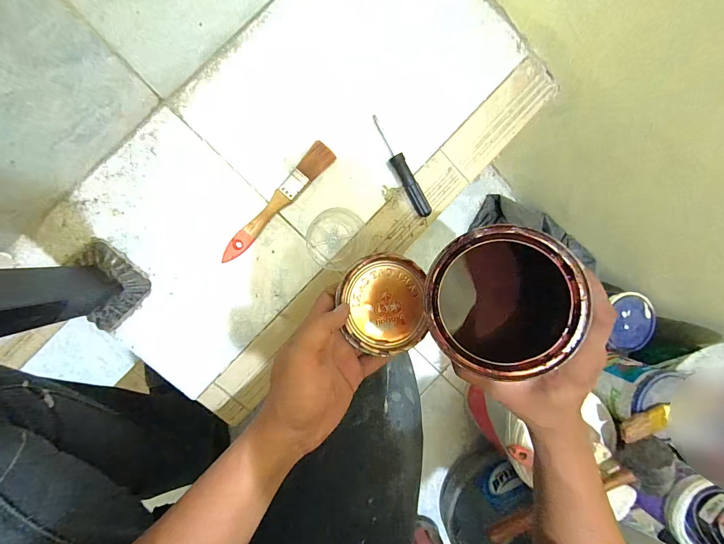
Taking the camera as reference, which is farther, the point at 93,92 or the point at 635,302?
the point at 635,302

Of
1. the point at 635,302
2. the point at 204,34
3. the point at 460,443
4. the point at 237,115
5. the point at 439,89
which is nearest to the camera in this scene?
the point at 204,34

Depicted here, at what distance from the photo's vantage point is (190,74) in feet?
1.229

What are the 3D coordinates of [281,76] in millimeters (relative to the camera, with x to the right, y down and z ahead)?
(-96, -231, 406)

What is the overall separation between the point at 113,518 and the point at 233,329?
197 millimetres

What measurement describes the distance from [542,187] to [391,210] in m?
0.375

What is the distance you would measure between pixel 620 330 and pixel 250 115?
0.722 metres

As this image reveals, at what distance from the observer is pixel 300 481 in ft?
1.423

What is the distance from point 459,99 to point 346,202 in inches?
7.88

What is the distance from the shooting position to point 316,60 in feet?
1.372

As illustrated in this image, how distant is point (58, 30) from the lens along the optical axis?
0.236 m

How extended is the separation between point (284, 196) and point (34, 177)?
0.757ft

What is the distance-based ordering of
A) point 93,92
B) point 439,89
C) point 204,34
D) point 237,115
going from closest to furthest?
point 93,92 < point 204,34 < point 237,115 < point 439,89

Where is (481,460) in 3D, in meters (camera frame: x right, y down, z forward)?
(0.245, 0.386, 0.702)

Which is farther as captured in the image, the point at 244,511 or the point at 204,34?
the point at 204,34

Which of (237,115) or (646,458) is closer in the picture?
(237,115)

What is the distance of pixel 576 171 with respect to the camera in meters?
0.560

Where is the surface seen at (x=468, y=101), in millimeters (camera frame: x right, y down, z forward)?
(137, -219, 440)

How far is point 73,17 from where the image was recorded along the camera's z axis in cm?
23.8

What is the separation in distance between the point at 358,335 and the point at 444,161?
25.3cm

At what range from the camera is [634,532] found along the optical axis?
636 millimetres

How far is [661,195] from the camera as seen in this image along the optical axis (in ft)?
1.606

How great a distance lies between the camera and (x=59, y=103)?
28.2cm
